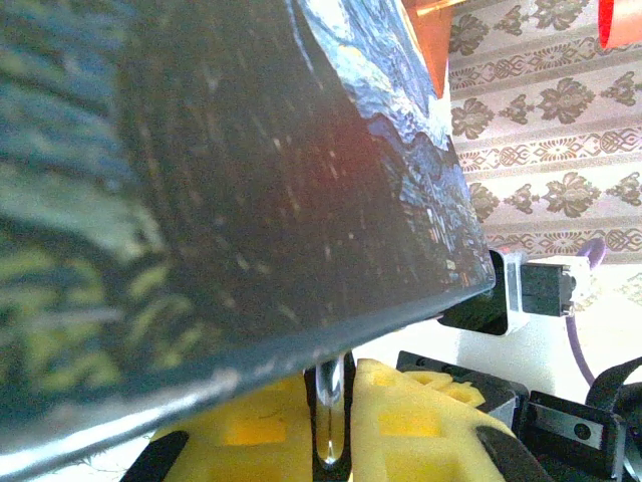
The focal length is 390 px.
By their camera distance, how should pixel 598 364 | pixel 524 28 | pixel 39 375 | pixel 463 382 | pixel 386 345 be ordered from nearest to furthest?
1. pixel 39 375
2. pixel 463 382
3. pixel 386 345
4. pixel 598 364
5. pixel 524 28

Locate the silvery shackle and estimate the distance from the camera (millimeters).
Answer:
[330,407], 73 millimeters

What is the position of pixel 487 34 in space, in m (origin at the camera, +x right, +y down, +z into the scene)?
(0.266, -0.338, 0.632)

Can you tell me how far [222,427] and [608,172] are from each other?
65.6 centimetres

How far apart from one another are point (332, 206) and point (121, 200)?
3.4cm

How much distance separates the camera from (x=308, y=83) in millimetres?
67

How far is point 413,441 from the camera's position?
6.1cm

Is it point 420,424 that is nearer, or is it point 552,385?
point 420,424

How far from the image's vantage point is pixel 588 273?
0.185 meters

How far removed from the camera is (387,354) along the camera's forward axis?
1.075 ft

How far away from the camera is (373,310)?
0.222 feet

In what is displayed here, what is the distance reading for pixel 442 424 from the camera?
6.5 centimetres

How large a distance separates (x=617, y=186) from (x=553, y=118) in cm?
13.3

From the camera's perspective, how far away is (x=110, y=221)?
0.117 feet

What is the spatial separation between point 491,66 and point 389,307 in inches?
26.90

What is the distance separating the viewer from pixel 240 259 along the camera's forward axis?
47 millimetres

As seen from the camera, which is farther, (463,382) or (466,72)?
(466,72)

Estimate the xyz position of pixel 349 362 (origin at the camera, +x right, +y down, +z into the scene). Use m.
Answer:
(0.005, 0.026, 0.085)
